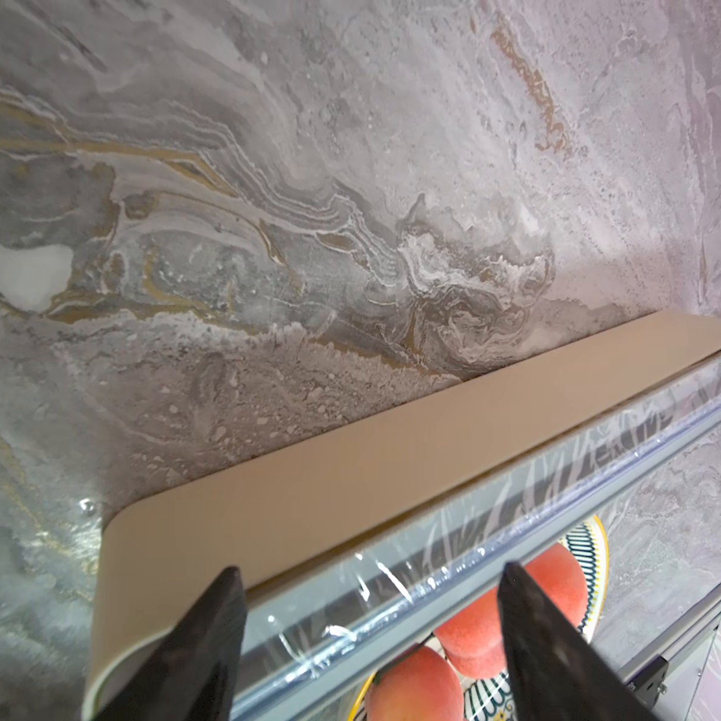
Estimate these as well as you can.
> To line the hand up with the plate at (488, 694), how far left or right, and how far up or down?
3.1 inches to the right, then 9.4 inches down
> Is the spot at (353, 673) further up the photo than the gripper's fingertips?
no
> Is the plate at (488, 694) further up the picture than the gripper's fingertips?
no
